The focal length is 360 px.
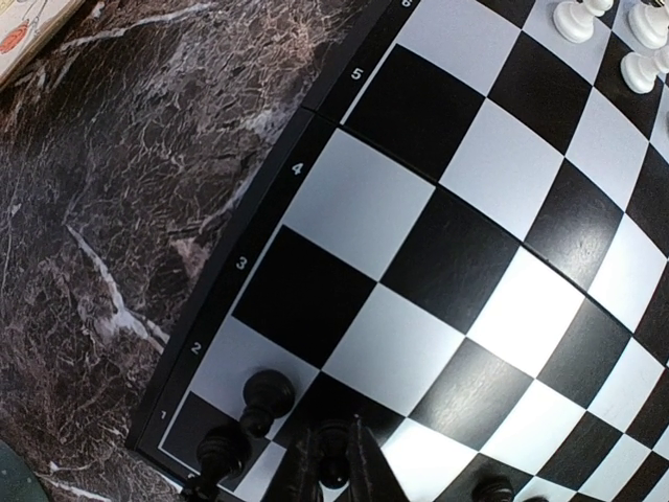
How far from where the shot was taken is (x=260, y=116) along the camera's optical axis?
0.114m

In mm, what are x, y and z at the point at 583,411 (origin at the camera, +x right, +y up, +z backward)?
(94, -58, -99)

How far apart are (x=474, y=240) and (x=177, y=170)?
0.101 meters

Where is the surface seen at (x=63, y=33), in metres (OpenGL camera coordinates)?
(-0.124, 0.103, -0.116)

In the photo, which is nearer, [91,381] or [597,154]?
[597,154]

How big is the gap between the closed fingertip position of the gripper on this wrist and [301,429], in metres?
0.017

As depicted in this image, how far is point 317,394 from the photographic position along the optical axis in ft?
0.341

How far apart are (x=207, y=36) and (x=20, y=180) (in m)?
0.109

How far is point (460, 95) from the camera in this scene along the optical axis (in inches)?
3.70

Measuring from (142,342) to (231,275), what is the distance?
56 mm

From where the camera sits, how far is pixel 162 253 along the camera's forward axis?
12.1 cm

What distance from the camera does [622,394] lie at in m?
0.097

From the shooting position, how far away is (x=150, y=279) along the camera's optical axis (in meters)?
0.122

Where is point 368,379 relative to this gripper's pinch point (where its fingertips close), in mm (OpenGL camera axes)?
(10, 16, -10)

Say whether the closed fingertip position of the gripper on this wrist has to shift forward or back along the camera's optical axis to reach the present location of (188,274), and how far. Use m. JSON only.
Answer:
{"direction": "forward", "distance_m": 0.028}

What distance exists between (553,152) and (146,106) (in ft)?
0.467

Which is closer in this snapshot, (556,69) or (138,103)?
(556,69)

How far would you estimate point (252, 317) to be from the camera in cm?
10.3

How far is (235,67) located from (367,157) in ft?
0.199

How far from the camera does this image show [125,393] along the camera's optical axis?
12.7 centimetres

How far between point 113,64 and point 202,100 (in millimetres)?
49

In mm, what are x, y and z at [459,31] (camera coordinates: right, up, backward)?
(42, 69, -92)

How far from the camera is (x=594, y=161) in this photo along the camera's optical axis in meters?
0.092

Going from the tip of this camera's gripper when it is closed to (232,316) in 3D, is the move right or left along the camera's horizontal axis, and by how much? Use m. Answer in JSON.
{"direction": "left", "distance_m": 0.030}
